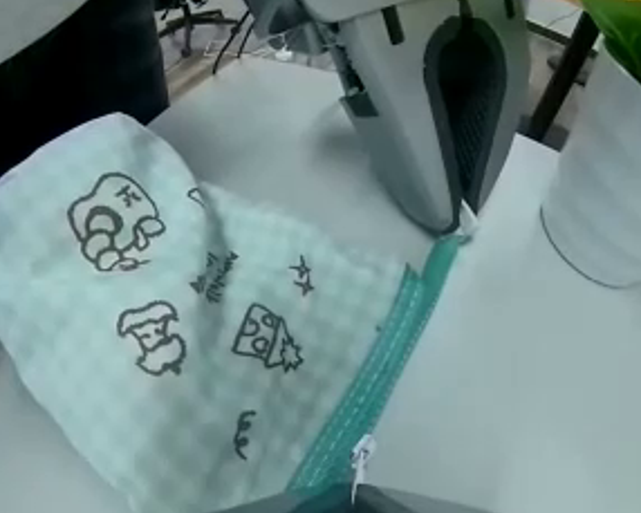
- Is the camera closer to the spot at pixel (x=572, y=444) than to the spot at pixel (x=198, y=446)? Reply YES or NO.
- NO
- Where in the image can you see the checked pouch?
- (x=180, y=312)
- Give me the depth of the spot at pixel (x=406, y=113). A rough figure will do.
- about 0.12 m
